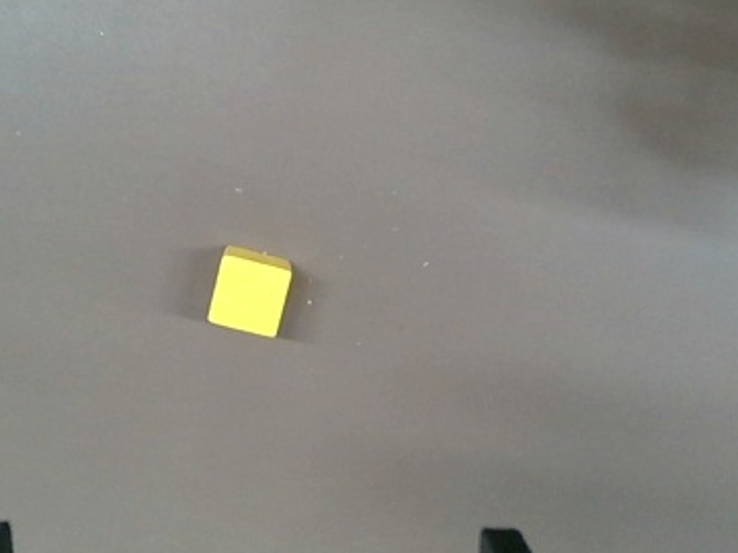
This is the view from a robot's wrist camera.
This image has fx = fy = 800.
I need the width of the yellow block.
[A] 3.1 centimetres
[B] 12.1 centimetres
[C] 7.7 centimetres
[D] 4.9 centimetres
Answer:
[D] 4.9 centimetres
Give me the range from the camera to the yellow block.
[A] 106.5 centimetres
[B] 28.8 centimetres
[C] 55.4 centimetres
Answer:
[C] 55.4 centimetres
